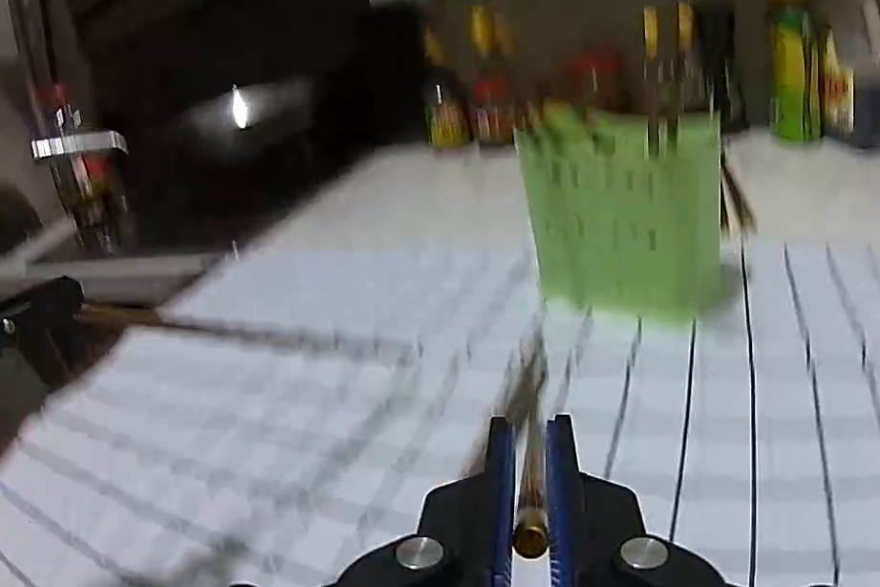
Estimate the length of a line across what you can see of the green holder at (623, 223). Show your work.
True size: about 14.0 cm
Edges: (529, 216), (719, 213)
Size in pixels = sqrt((719 - 529)^2 + (216 - 213)^2) = 190 px
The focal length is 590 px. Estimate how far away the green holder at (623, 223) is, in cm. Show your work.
Depth = focal length * true size / size in pixels = 590 * 14.0 / 190 = 43.5 cm
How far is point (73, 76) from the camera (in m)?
1.08
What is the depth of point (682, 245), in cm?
38.8
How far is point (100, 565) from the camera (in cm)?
26.3
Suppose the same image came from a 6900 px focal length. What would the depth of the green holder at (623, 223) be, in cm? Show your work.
Depth = focal length * true size / size in pixels = 6900 * 14.0 / 190 = 508.4 cm
